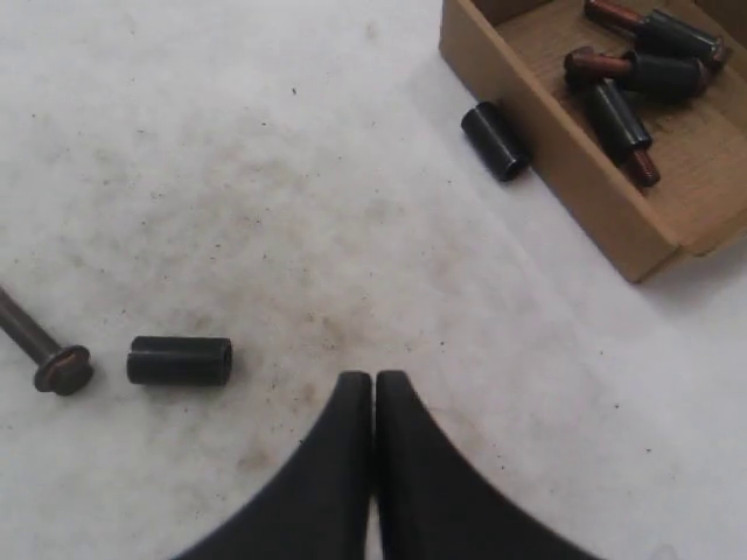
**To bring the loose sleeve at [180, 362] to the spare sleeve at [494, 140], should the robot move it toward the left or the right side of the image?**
Right

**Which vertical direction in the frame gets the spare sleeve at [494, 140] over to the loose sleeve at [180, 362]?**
Down

